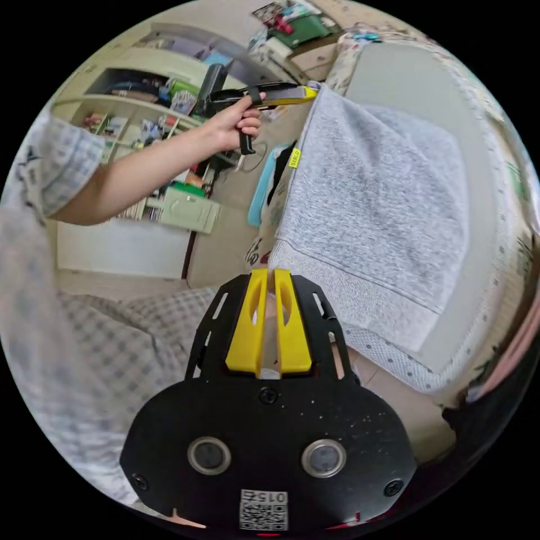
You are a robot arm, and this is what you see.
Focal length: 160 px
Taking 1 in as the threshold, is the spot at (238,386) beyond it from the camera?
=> yep
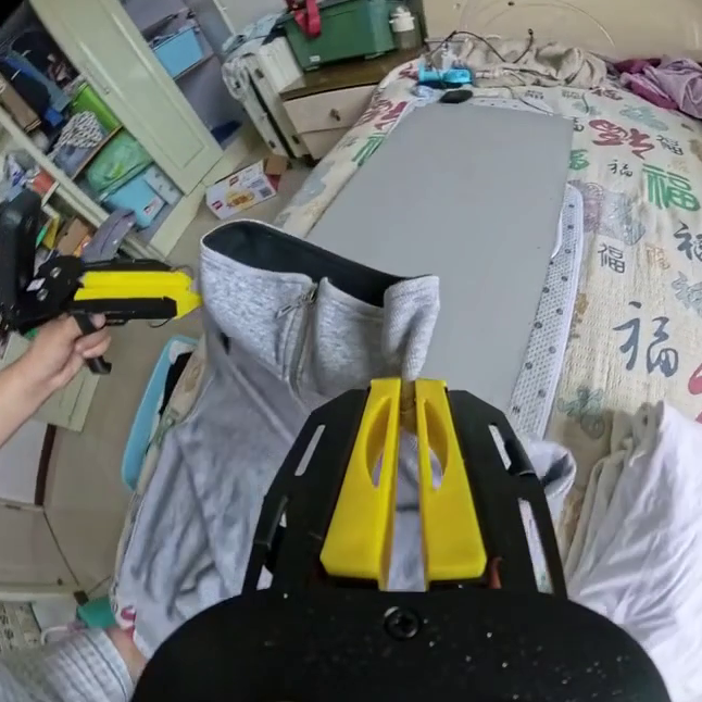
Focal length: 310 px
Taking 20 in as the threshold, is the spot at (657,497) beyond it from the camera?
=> nope
